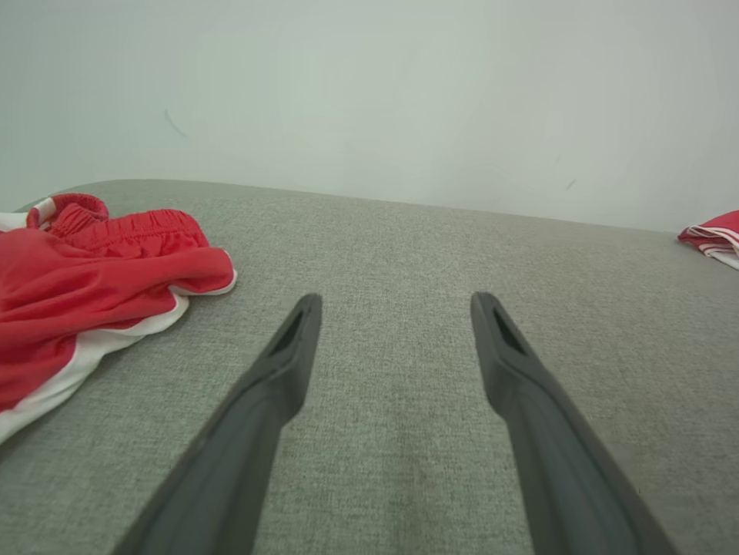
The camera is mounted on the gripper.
**Question:** am i right that the spot at (483, 414) is further from camera than the spot at (540, 496)
Yes or no?
**Answer:** yes

**Question:** Could you check which is nearer to the camera, the spot at (584, 210) or the spot at (10, 341)? Tell me briefly.
**Answer:** Should be the spot at (10, 341).

**Question:** Report the depth value at the spot at (709, 368). In cm, please. Tell me briefly.
**Answer:** Estimated at 19.4 centimeters.

**Question:** The spot at (175, 289) is how far from the camera, in cm? Tell me briefly.
**Answer:** 18.8 centimeters, roughly.

